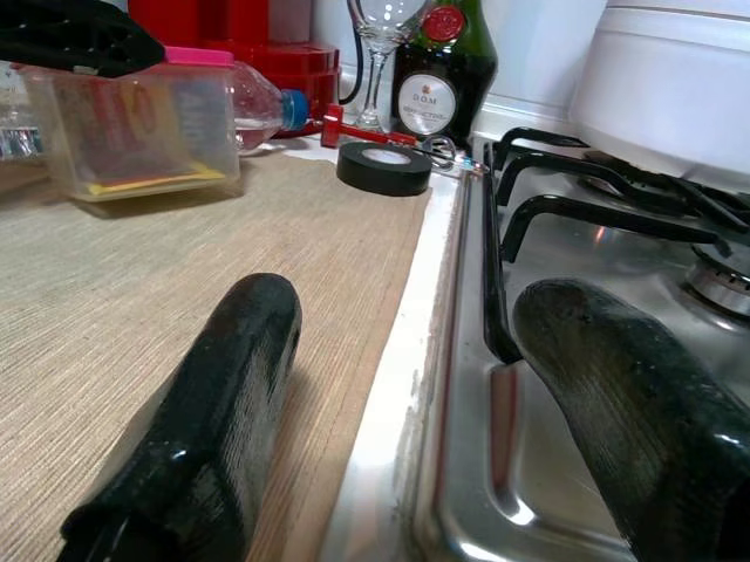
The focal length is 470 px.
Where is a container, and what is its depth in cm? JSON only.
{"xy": [149, 131], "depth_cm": 23.5}
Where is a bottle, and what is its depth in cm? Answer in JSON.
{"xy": [447, 67], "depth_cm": 44.6}
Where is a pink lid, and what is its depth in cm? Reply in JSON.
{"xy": [176, 55], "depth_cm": 23.5}
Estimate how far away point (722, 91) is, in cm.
30.4
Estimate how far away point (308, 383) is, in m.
0.154
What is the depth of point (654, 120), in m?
0.331
